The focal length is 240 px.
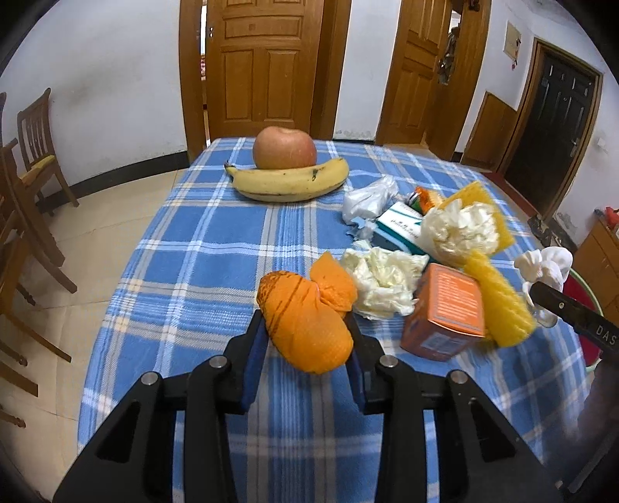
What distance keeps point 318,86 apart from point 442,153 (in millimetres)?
1460

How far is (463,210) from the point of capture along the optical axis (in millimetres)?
152

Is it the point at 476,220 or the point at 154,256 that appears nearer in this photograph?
the point at 476,220

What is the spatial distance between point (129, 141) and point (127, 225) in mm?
599

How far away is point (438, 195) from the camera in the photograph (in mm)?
222

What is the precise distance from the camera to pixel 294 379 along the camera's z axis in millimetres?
133

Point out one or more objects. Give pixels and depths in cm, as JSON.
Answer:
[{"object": "blue-checked table", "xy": [201, 247], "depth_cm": 19.8}, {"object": "orange wad", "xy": [305, 329], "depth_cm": 8.8}]

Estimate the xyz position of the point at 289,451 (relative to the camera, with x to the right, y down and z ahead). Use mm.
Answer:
(-10, 112, 102)

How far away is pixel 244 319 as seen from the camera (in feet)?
0.521

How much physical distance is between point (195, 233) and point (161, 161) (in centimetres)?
148.1

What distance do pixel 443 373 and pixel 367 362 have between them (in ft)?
0.360

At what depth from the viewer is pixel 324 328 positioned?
0.088 m

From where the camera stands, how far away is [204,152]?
0.334 meters

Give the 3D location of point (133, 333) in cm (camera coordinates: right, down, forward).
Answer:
(-13.0, 5.8, 13.6)

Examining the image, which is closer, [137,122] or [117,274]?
[117,274]

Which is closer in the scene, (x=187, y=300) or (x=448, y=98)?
(x=187, y=300)

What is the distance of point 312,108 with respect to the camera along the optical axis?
1498mm

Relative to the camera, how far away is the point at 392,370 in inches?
2.73
